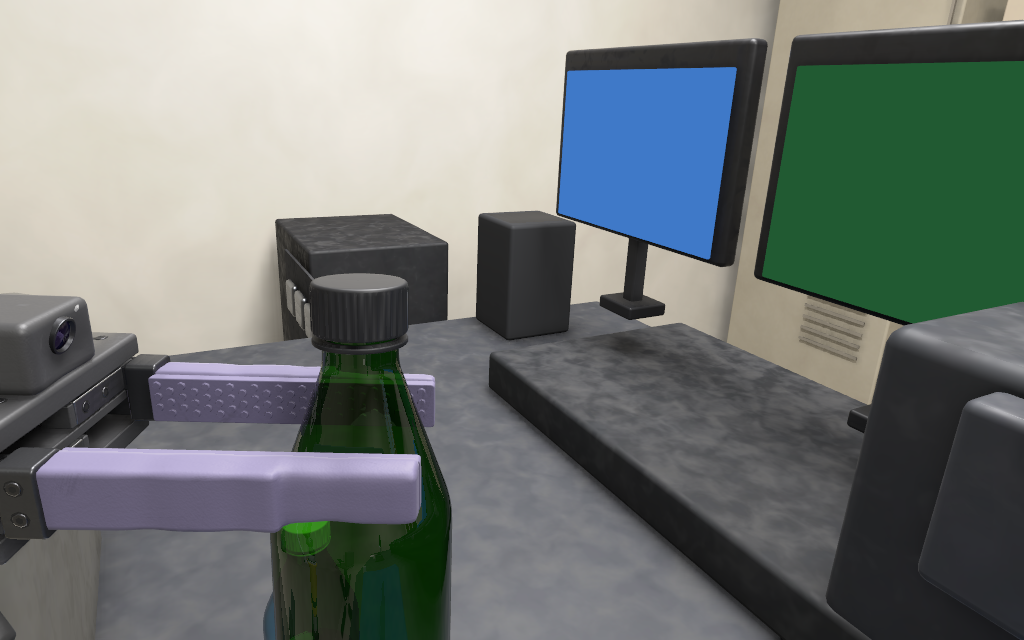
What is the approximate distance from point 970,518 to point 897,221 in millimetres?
413

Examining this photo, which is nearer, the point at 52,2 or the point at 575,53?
the point at 575,53

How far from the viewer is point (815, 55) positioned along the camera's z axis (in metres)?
0.858

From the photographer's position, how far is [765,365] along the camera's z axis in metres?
1.286

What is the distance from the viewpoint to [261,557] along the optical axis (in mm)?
819

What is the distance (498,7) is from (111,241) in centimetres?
150.0

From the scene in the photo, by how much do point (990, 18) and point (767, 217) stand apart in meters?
2.054

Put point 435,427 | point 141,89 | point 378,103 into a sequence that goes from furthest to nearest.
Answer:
point 378,103 → point 141,89 → point 435,427

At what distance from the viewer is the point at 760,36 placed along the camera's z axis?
2.965m

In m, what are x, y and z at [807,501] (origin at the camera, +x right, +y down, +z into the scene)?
(0.379, 0.233, 0.845)

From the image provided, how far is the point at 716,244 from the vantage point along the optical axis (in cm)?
104.8

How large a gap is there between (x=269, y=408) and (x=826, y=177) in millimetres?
825

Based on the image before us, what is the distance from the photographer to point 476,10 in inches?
91.25

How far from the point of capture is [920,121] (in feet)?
2.450

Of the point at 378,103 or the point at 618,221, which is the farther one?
the point at 378,103

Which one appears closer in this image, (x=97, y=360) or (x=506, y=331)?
(x=97, y=360)

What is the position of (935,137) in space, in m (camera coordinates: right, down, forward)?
(0.472, -0.203, 0.735)

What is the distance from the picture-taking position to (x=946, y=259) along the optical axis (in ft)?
2.427

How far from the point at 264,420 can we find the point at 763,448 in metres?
0.880

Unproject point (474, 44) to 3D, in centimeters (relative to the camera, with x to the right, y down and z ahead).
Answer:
(-13.4, -98.2, 235.1)

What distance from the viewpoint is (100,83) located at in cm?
186.9

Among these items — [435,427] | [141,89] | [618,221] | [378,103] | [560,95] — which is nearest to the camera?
[435,427]

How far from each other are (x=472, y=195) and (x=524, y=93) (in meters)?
0.431
